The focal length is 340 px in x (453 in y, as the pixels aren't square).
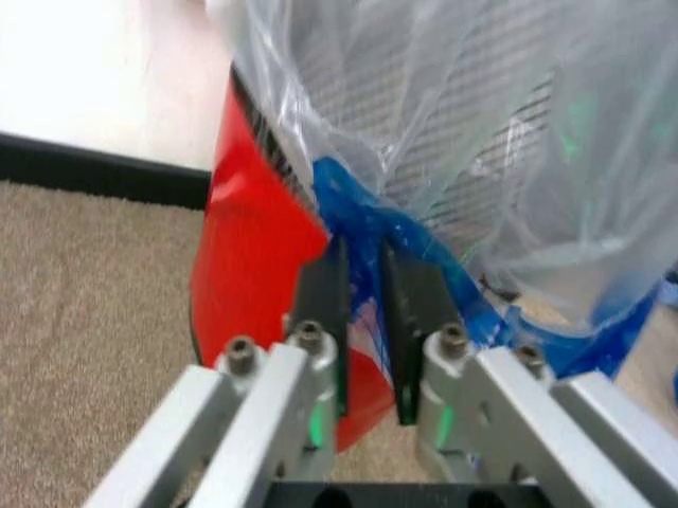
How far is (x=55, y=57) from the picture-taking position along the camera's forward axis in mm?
339

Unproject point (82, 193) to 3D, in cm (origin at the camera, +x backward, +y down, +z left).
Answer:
(-42.3, -6.2, 31.8)

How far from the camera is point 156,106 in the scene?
39.4 cm

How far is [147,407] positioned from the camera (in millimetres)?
329

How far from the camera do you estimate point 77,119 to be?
0.379 metres

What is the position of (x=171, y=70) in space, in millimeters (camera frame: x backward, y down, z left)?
(-376, -156, 184)

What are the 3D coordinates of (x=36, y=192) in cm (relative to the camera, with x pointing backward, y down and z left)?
(-40.2, -6.0, 35.6)

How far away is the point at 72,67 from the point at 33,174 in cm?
12.0

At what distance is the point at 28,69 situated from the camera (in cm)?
33.9

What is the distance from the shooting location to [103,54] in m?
0.349

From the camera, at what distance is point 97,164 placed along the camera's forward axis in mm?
411

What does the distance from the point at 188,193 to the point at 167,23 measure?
163 mm

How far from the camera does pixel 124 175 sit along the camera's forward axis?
427mm

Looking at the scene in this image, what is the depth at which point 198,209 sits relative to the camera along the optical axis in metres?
0.476

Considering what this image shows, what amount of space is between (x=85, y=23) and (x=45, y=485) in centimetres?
31.2
